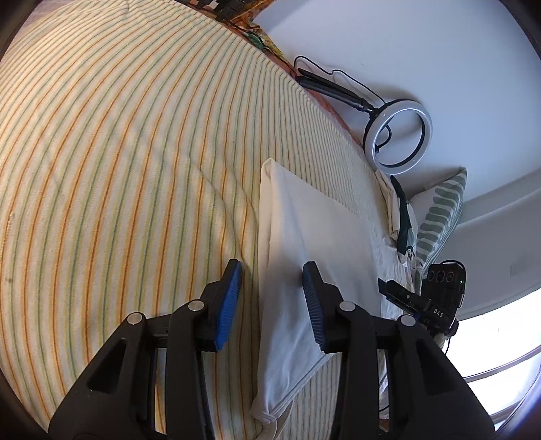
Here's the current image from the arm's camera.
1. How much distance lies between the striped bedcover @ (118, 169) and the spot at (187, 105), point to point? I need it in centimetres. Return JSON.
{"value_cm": 7.6}
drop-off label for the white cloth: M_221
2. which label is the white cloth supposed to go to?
The white cloth goes to M_221.
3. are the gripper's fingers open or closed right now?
open
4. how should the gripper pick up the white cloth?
pinch an edge gently and lift
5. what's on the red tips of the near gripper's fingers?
the tips are blue, not red
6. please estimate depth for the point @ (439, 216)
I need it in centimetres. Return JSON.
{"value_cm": 69.5}
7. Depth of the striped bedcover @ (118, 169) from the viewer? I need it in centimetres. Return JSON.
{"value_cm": 8.7}
